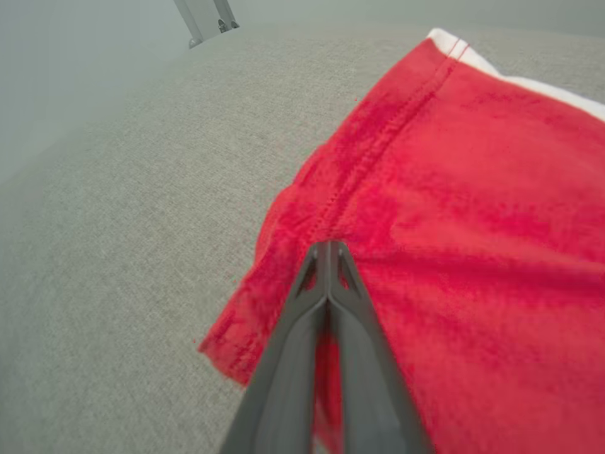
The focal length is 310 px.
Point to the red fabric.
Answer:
(511, 188)

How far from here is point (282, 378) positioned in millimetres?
61

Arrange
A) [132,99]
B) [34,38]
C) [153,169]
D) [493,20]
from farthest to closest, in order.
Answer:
[34,38], [493,20], [132,99], [153,169]

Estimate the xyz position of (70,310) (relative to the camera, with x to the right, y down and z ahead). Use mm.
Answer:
(-141, 51, 192)

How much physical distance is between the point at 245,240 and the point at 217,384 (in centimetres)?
7.1

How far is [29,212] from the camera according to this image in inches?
11.33

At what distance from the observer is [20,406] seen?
17.2 cm

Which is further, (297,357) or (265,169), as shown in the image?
(265,169)

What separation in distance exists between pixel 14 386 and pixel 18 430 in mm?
29

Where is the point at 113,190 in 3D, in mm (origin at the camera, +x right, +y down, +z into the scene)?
(-151, -29, 251)

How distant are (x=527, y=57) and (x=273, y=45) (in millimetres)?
252

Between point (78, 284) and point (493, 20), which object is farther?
point (493, 20)

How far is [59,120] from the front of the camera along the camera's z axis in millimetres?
706

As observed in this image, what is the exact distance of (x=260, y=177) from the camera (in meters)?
0.20

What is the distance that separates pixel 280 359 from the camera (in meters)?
0.06

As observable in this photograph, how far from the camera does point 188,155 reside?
0.24 metres

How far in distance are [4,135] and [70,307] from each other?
687mm

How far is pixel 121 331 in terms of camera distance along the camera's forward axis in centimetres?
16.7
